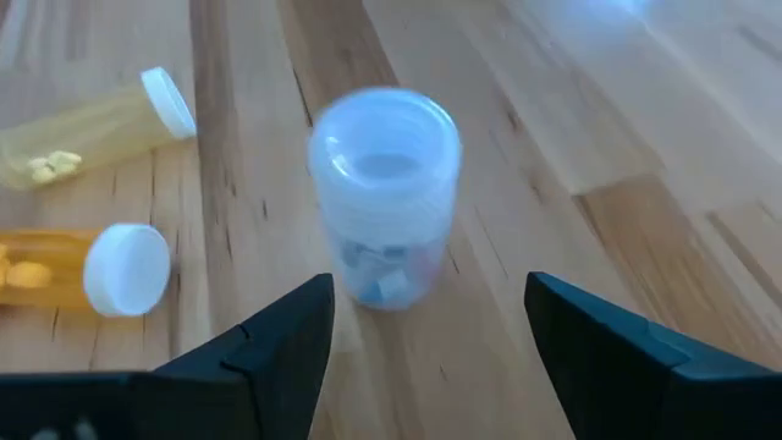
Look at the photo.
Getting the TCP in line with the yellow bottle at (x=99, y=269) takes 9 cm left and 1 cm up.
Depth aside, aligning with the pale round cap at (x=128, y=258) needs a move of 9 cm left and 1 cm up.
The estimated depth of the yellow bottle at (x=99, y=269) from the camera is 10 cm.
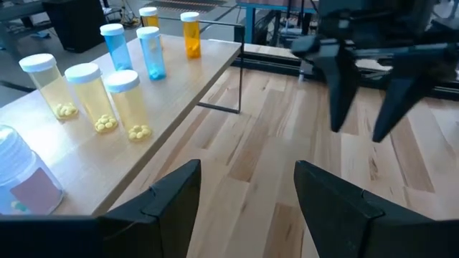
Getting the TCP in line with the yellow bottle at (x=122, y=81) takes 10 cm left and 3 cm up.
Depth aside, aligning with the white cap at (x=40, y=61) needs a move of 18 cm left and 4 cm up.
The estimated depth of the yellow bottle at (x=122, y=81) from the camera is 18 cm.
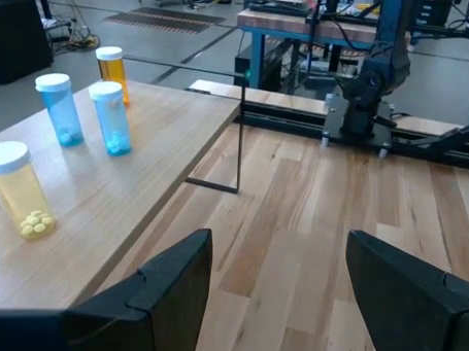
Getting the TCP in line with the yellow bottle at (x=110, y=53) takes 16 cm left and 7 cm up.
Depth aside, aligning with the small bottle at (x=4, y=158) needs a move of 16 cm left and 1 cm up.
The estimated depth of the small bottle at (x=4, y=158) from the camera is 19 cm.
